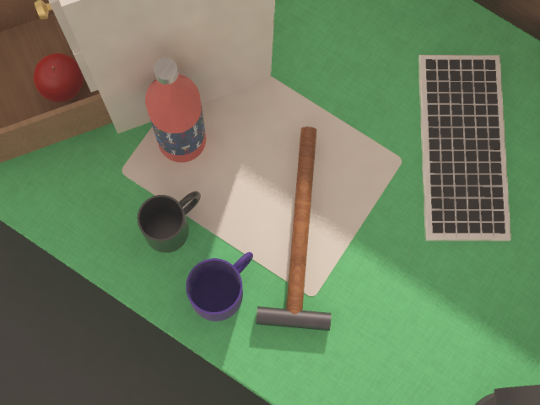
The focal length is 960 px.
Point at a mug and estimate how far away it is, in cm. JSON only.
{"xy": [217, 287], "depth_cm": 145.4}
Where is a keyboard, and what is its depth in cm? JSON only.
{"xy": [463, 148], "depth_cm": 150.0}
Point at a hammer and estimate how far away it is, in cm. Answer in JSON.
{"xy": [299, 250], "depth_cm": 144.7}
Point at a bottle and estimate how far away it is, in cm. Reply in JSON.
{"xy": [175, 113], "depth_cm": 130.3}
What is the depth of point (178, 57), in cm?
131.8
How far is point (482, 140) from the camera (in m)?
1.503
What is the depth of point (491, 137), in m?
1.505
